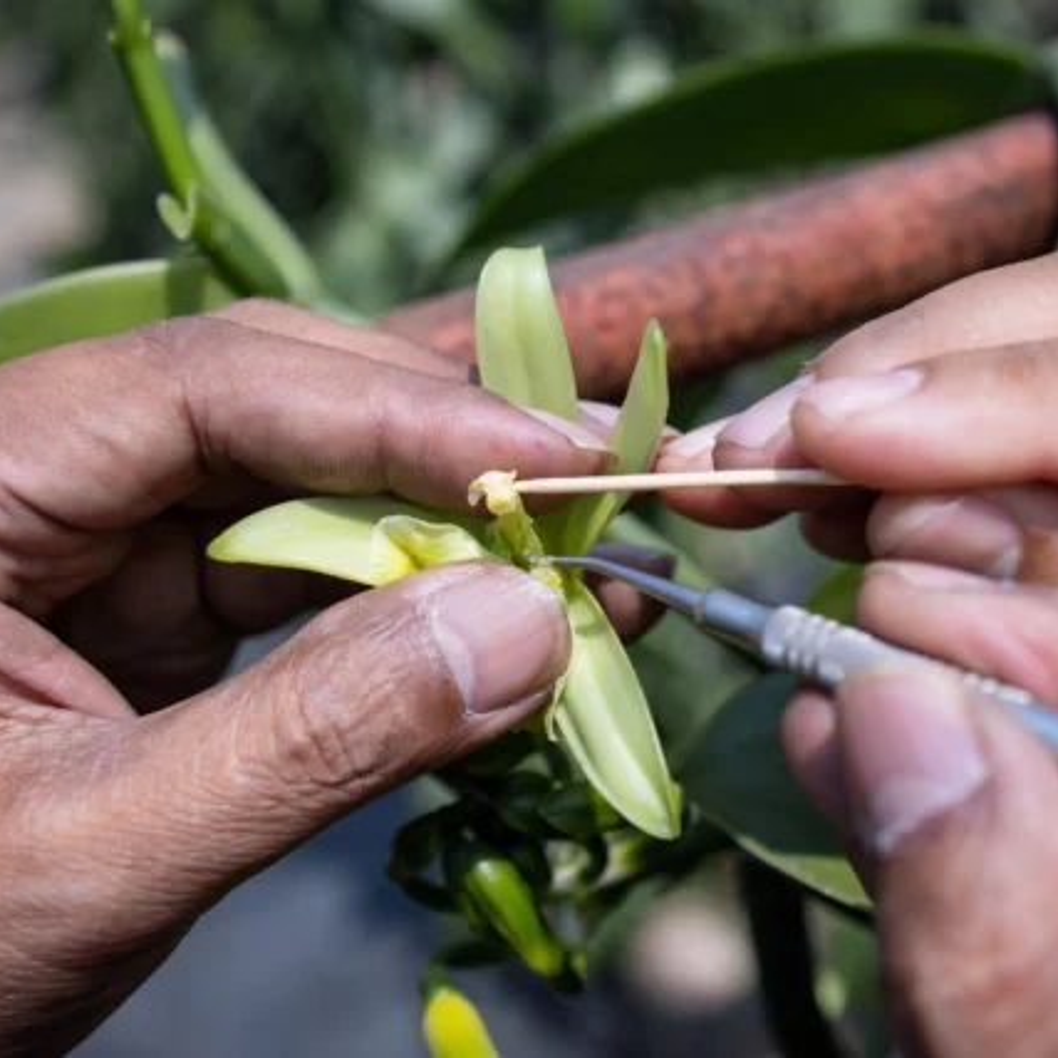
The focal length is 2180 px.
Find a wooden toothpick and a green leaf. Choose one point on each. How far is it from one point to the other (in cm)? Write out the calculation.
Wooden toothpick: at (675, 481), depth ≈ 24.6 cm
Green leaf: at (761, 122), depth ≈ 35.4 cm
Offset in the image plane ≈ 6.3 cm
Depth offset = 35.4 - 24.6 = 10.8 cm
Distance = √(offset in the image plane² + depth offset²) = √(6.3² + 10.8²) = 12.5 cm
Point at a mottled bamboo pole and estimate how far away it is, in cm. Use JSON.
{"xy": [796, 256], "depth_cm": 30.0}
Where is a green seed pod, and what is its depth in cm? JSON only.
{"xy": [501, 905], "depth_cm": 26.2}
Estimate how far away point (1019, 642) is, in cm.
22.5
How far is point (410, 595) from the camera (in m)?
0.24
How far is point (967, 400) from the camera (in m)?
0.23
